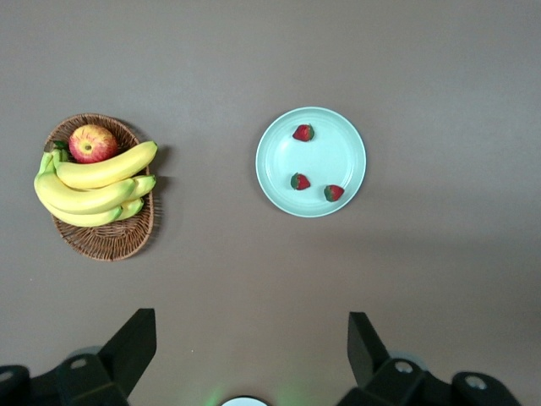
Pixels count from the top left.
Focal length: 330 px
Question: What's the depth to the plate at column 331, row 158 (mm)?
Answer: roughly 609 mm

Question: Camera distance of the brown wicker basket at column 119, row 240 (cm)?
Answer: roughly 65.1 cm

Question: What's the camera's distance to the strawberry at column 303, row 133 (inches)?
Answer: roughly 22.9 in

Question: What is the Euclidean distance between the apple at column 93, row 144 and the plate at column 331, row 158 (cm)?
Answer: roughly 42.0 cm

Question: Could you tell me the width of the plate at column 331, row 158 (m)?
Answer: roughly 0.198 m

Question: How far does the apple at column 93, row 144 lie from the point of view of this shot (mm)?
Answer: roughly 557 mm

